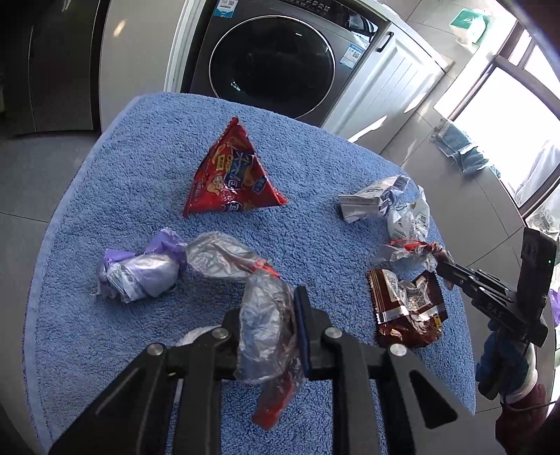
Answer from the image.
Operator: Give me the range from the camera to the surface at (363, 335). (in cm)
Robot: About 17.4 cm from the camera.
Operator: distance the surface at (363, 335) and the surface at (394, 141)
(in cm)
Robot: ~114.5 cm
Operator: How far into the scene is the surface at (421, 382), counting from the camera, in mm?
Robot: 48 mm, roughly.
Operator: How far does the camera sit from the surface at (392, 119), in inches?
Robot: The camera is 34.3 in from the surface at (392, 119).
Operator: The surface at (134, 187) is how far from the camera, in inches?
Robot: I'd say 6.3 in.
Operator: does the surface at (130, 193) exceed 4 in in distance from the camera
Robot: yep
